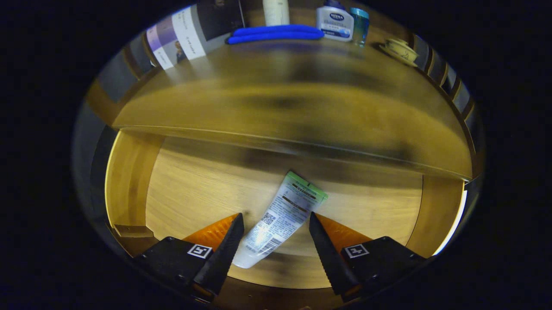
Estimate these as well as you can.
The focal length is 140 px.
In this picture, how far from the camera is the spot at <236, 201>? approx. 172 mm
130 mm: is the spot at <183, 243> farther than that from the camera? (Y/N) N
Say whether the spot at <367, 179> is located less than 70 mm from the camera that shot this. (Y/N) N
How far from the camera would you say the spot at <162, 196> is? approx. 176 mm
